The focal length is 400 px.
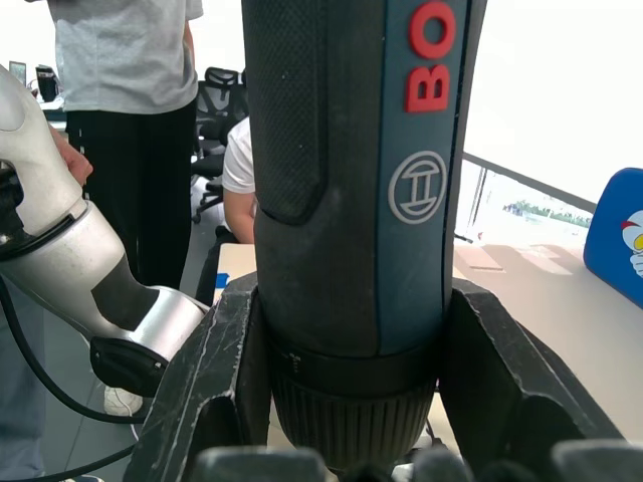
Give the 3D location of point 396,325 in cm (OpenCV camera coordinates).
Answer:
(1.2, 1.5, 6.7)

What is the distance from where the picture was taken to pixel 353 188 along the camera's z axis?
0.189 feet

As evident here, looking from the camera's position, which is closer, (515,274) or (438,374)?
(438,374)

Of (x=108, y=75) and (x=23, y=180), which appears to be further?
(x=108, y=75)

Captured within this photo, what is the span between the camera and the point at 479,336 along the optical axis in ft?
0.217

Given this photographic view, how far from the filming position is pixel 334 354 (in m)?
0.069

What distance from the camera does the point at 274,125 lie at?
59mm

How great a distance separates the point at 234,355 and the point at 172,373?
1.0 cm

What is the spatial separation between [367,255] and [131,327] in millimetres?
265

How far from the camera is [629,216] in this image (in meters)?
0.621

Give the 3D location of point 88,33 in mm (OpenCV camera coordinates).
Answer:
(-543, -470, 904)

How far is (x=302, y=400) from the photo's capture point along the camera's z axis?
0.252ft

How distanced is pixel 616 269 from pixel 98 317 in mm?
723

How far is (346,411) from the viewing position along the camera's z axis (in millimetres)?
75

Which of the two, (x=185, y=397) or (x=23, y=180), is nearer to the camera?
(x=185, y=397)

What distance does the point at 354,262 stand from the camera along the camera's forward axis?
61 millimetres
